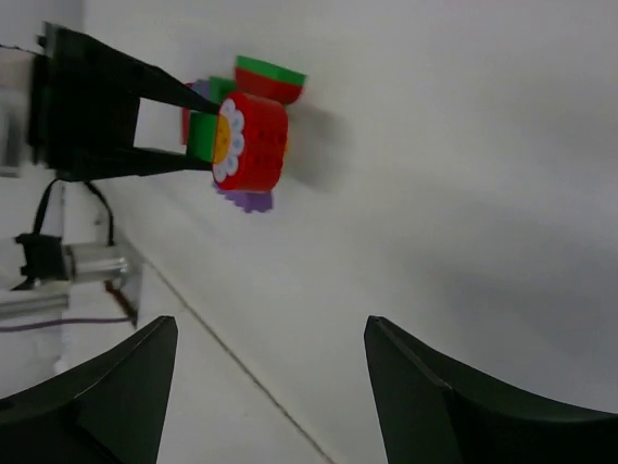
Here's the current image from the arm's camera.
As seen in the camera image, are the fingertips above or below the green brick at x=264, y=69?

Below

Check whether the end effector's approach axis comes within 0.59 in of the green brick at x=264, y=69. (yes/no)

No

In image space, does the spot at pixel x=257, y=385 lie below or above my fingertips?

Below

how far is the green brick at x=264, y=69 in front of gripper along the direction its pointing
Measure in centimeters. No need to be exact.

Roughly 27 cm

